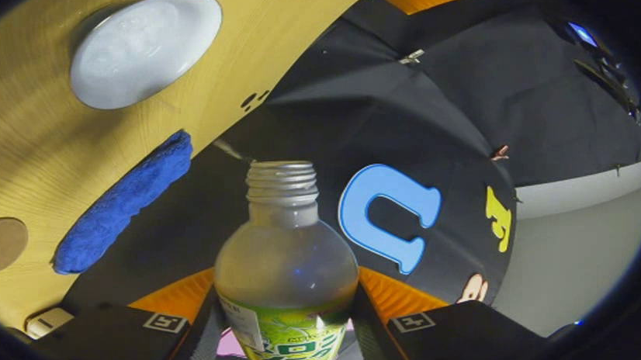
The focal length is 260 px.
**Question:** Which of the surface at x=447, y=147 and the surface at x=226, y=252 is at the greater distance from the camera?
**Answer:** the surface at x=447, y=147

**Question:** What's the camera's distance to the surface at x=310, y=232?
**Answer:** 9.1 centimetres

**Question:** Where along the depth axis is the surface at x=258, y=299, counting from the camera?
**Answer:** 7.5 centimetres

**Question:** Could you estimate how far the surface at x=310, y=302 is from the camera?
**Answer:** 7.8 centimetres

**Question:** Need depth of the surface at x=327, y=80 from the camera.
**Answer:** 59.5 centimetres

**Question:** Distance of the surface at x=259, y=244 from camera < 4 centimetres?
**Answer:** nope

